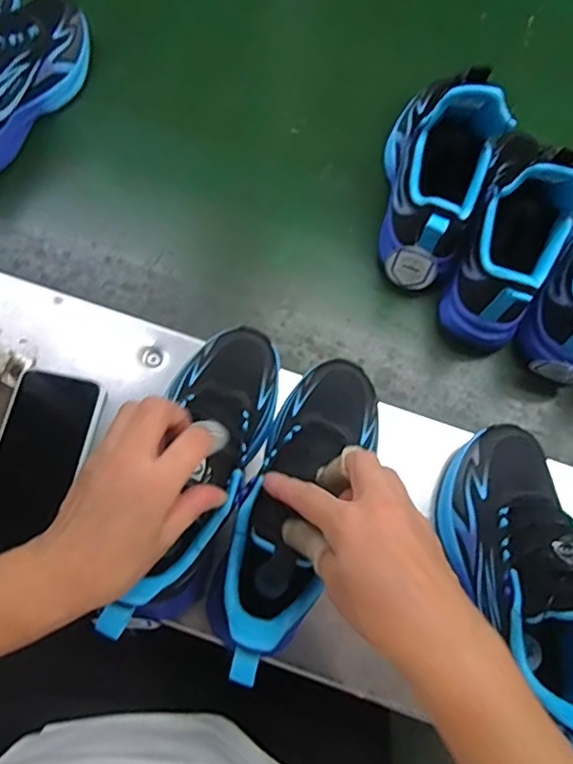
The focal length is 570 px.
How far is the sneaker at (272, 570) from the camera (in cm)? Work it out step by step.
Edge pixels: (350, 362), (231, 681)
True size across the view ≈ 26.3 cm
Size in pixels = √((350 − 231)² + (681 − 362)²) = 340 px
Distance = focal length × true size ÷ size in pixels = 570 × 26.3 ÷ 340 = 44.1 cm
